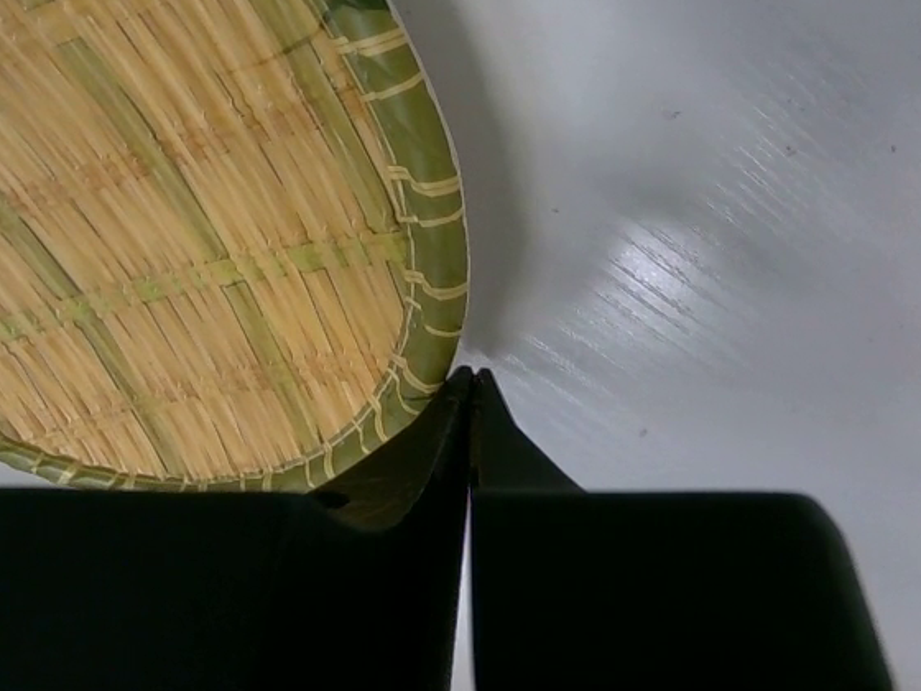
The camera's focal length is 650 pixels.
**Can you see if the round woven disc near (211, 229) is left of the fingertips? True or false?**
True.

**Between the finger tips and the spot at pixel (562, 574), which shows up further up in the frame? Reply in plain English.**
The finger tips are further up in the frame.

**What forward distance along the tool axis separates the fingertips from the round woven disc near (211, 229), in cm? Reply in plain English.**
Looks like 1.6 centimetres.

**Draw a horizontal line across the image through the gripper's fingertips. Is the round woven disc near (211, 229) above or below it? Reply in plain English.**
The round woven disc near (211, 229) appears above the gripper's fingertips in the image.

